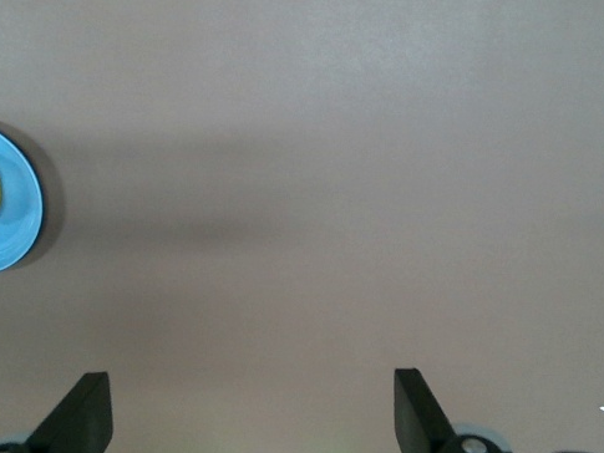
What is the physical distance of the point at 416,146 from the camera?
23.10 inches

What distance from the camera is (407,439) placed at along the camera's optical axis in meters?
0.14

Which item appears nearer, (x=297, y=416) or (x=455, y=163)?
(x=455, y=163)

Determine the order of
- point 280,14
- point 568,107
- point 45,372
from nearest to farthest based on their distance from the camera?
1. point 280,14
2. point 568,107
3. point 45,372

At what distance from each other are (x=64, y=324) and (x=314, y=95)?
0.45 metres

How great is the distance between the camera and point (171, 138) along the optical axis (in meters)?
0.58

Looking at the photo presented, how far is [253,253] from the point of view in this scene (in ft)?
2.04

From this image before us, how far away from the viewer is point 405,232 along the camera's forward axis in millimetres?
619

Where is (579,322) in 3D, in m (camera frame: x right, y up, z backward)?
(0.373, -0.129, -0.663)

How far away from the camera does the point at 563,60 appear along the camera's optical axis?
56.1cm

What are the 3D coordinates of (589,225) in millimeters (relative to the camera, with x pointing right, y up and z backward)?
(366, 1, -623)

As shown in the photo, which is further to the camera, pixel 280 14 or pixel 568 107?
pixel 568 107

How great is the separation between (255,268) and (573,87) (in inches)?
17.49

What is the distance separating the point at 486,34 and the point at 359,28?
147 millimetres

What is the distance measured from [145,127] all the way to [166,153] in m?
0.04

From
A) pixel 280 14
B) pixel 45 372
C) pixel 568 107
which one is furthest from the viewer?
pixel 45 372

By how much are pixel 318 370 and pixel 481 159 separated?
0.35 metres

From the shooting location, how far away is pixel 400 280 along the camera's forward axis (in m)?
0.64

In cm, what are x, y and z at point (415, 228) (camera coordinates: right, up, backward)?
(14.3, -0.2, -61.8)

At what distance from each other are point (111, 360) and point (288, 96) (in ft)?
1.41

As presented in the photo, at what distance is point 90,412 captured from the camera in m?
0.13

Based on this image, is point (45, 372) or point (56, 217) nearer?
point (56, 217)

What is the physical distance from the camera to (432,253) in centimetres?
62.9
